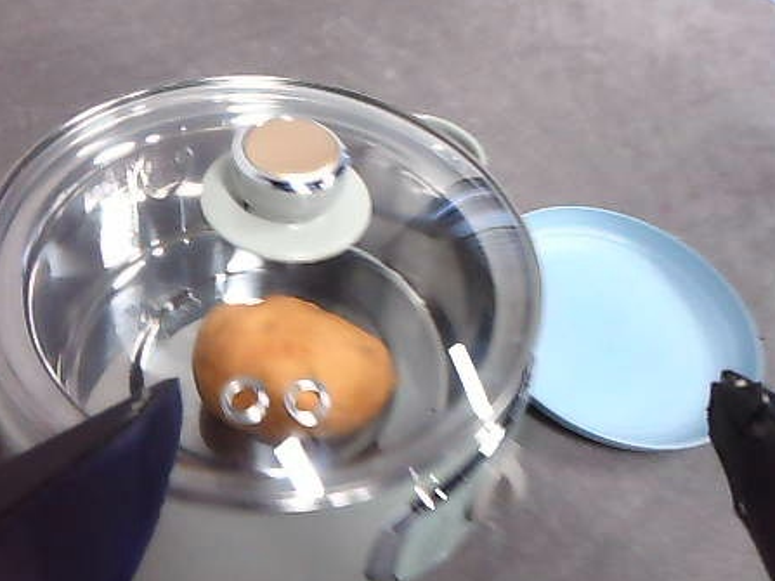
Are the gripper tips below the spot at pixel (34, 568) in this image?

No.

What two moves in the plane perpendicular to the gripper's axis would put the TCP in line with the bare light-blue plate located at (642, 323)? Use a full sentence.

The in-plane displacement from the gripper axis to the bare light-blue plate located at (642, 323) amounts to 0.135 m to the right and 0.175 m down.

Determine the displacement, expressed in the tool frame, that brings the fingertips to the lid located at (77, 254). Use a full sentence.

The fingertips will meet the lid located at (77, 254) after a gripper-frame move of 0.176 m to the left, 0.064 m down and 0.233 m forward.

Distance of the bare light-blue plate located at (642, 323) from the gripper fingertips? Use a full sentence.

Right now, the bare light-blue plate is 0.443 m from the gripper tips.

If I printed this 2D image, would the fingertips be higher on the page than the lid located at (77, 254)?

No.

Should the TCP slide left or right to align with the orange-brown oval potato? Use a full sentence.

To line up with the orange-brown oval potato, the gripper must shift left.

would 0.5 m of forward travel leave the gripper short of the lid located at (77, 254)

no

